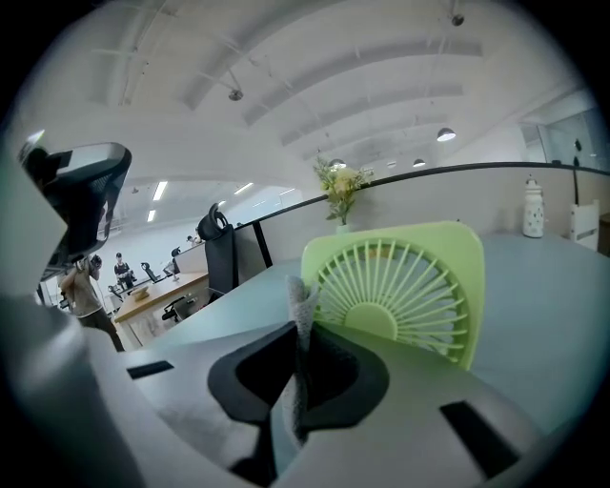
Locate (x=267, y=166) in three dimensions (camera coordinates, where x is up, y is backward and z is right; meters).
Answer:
(2.028, -3.242, -0.940)

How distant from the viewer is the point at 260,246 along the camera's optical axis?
764 mm

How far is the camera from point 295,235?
65.0 cm

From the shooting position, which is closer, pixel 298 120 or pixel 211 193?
pixel 298 120

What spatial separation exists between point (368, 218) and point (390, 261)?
0.465 meters

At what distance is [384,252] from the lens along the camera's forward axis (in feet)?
0.273

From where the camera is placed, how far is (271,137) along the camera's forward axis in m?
3.330

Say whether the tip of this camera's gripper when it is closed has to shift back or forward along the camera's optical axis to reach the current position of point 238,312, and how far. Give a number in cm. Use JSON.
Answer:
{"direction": "forward", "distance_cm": 21.3}

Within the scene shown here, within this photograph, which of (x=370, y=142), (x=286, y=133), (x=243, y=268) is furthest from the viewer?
(x=370, y=142)

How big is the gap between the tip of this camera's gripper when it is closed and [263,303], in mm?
264

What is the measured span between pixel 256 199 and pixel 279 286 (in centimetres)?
545.2

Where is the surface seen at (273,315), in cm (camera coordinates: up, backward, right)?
(-14.1, -27.6, -6.6)

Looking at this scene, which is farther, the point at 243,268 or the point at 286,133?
the point at 286,133

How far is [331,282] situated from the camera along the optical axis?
4.33 inches

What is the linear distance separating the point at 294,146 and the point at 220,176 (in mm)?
2810

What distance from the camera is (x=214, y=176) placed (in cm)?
215.1

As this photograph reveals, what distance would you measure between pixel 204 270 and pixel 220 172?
6.586ft

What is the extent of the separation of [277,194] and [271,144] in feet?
6.065

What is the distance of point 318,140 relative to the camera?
3.885 meters

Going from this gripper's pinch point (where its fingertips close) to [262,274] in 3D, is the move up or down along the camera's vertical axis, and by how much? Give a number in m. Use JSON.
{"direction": "down", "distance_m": 0.061}

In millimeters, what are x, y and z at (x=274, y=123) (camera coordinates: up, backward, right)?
(3089, -2877, -748)

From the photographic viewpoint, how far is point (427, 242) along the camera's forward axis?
0.066m

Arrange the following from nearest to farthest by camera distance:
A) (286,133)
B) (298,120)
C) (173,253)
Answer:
(173,253)
(298,120)
(286,133)

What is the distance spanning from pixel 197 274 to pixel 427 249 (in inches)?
55.83

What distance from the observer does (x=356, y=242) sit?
95mm

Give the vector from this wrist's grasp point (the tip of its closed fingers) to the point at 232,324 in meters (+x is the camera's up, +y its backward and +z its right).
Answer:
(-0.114, -0.164, -0.151)

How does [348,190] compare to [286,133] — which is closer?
[348,190]
